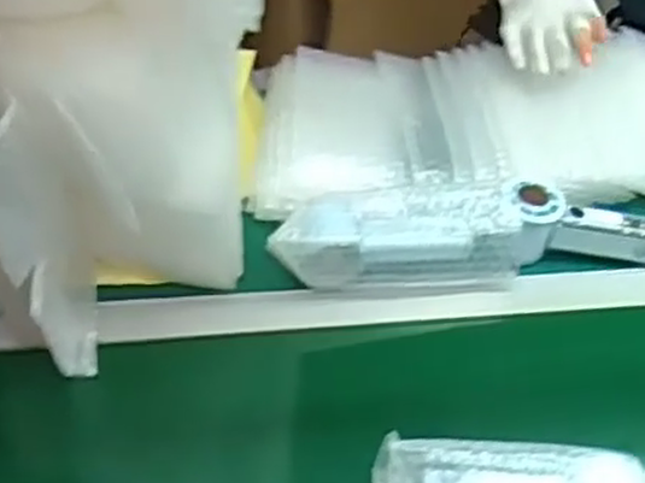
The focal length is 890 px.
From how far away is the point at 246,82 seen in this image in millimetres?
976

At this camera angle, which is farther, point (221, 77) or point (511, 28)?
point (511, 28)

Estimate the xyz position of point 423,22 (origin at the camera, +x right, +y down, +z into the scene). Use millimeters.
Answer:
(141, -296, 1278)

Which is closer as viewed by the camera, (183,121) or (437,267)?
(183,121)

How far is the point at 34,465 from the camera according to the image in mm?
898

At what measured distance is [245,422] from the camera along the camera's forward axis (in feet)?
3.311

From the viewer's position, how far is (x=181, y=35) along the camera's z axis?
0.589 m

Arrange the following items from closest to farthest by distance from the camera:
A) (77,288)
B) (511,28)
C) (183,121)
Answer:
(183,121)
(77,288)
(511,28)

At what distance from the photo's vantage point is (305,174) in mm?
836

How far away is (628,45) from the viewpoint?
929 millimetres

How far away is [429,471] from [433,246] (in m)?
0.237

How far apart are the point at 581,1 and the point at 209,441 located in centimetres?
60.7

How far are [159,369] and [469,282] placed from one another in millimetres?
348

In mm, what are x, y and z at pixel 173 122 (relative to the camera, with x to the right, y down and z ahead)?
(-102, -79, 638)

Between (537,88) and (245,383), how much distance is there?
439mm

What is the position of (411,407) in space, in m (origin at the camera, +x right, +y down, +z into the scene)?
(0.128, 0.240, 1.251)

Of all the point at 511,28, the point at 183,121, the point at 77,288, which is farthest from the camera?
the point at 511,28

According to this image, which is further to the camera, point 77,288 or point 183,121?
point 77,288

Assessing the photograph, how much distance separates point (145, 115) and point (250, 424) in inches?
19.38

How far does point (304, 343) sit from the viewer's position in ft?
3.260

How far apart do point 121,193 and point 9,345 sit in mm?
201

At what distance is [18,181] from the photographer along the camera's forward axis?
60.7cm

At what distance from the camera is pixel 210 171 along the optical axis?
704mm
